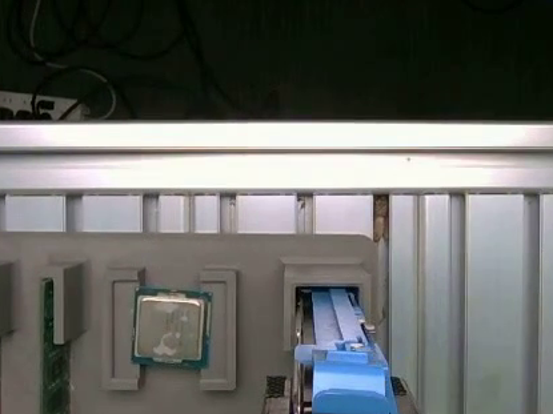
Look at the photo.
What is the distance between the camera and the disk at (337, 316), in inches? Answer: 7.2 inches
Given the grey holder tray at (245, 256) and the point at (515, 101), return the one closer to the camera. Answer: The grey holder tray at (245, 256)
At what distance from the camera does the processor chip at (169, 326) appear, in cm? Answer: 25.7 centimeters
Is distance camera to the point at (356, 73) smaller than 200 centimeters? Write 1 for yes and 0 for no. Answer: 1
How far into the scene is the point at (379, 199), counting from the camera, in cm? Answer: 27.4 centimeters
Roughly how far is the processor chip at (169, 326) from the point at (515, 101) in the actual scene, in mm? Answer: 1029 millimeters
